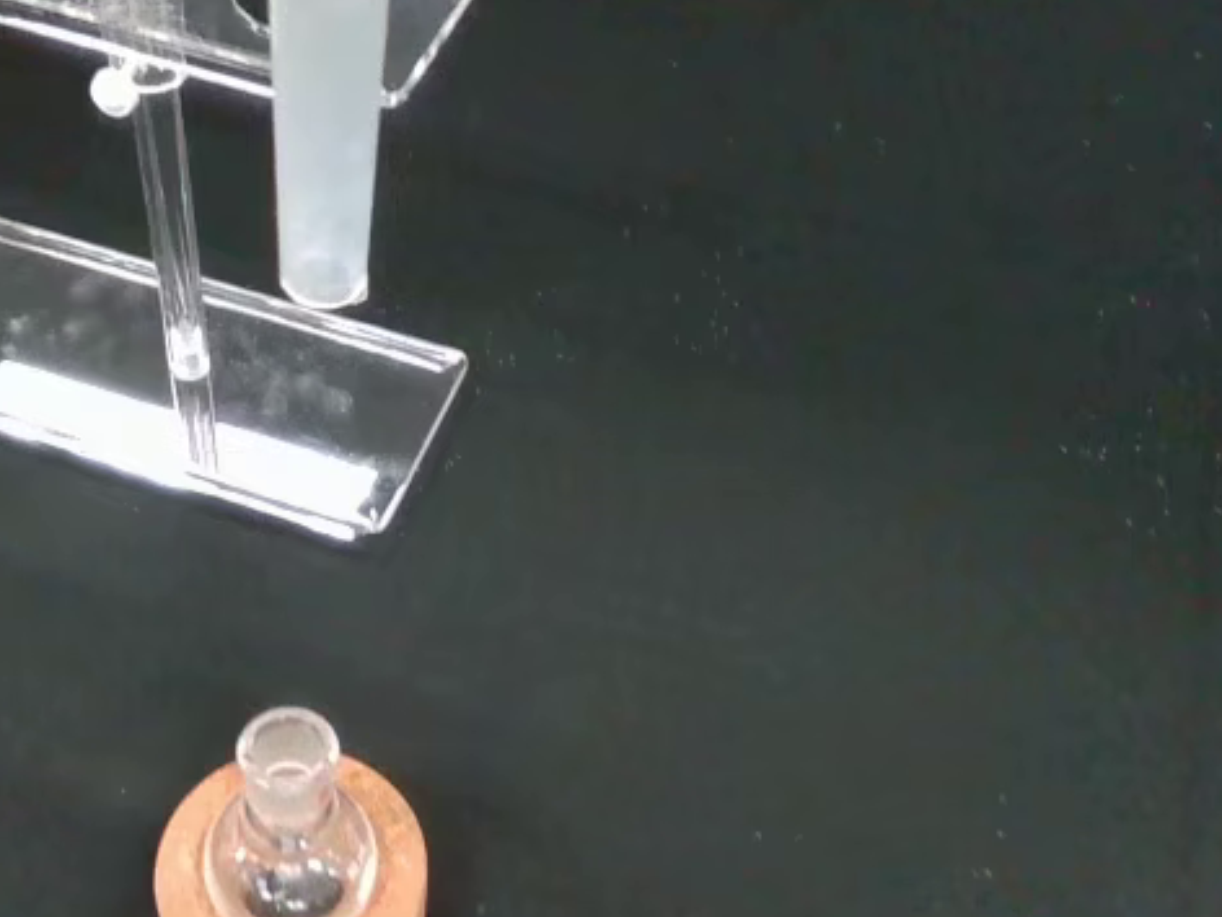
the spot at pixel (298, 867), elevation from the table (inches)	1.8
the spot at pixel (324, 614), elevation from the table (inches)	0.0
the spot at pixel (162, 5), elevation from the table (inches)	7.7
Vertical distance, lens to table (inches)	17.7
